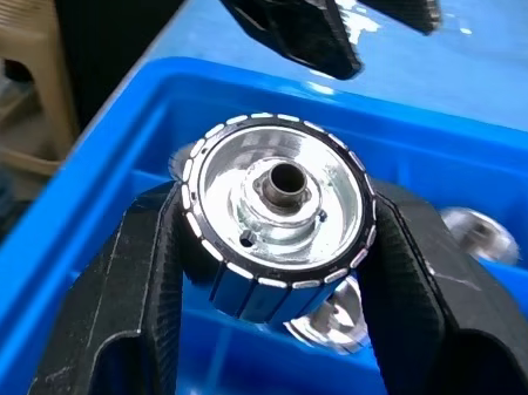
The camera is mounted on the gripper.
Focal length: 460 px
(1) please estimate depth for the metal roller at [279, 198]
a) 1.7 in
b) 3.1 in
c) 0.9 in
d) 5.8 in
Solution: b
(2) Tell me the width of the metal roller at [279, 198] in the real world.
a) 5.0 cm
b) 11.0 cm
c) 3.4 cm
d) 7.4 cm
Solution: c
